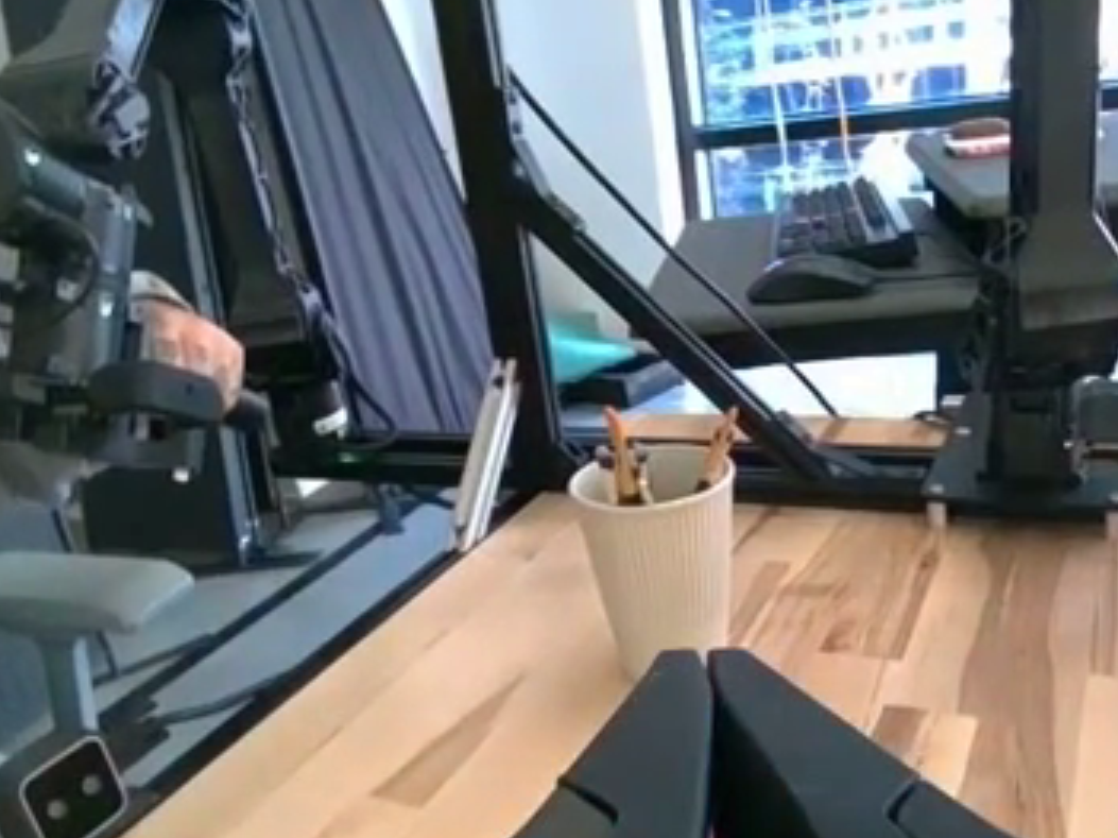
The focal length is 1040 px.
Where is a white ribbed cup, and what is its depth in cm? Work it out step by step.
Pixel: (654, 543)
Endpoints: (597, 575), (732, 536)
Apparent span = √((732 - 597)² + (575 - 536)²) = 141 px
Real span ≈ 6.9 cm
Distance = focal length · real span / apparent span = 1040 · 6.9 / 141 = 50.9 cm
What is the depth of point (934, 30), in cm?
331.8
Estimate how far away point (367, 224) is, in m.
2.969
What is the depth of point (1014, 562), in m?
0.614
